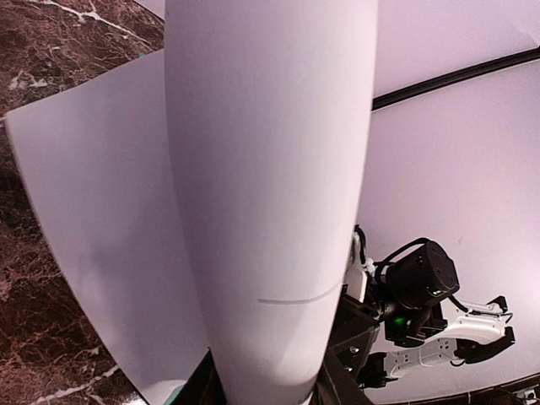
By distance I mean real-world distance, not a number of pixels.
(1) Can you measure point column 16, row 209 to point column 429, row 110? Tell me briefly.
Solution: Approximately 1.030 meters.
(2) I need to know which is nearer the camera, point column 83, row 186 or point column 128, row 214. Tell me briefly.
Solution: Point column 83, row 186 is the nearer one.
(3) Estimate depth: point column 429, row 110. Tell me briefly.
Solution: The depth is 0.812 meters.
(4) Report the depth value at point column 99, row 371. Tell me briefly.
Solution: Maybe 0.199 meters.
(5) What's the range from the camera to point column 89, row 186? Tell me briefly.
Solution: Point column 89, row 186 sits about 0.246 meters away.
